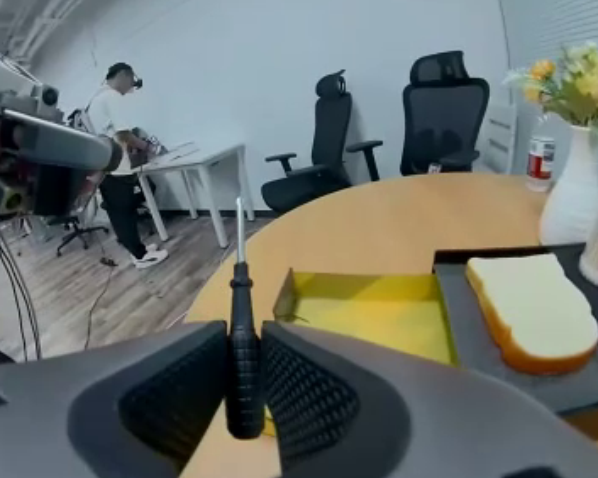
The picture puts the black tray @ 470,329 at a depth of 0.22m.
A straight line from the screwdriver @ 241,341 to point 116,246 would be 2.93m long.
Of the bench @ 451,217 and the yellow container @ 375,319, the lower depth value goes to the yellow container.
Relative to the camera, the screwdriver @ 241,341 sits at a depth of 0.11m.
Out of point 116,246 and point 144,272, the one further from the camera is point 116,246.
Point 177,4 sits 1.55m from the camera.
